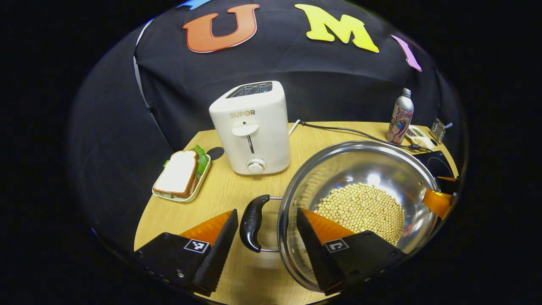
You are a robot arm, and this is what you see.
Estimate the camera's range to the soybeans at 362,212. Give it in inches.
The camera is 5.9 inches from the soybeans at 362,212.
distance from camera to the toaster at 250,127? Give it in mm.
About 185 millimetres from the camera.
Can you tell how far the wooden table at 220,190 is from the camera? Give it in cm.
The wooden table at 220,190 sits about 24.4 centimetres away.
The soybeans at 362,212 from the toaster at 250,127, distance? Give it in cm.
Just about 21.9 centimetres.
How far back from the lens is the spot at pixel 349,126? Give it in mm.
It's about 379 millimetres away.
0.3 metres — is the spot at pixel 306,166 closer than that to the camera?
yes
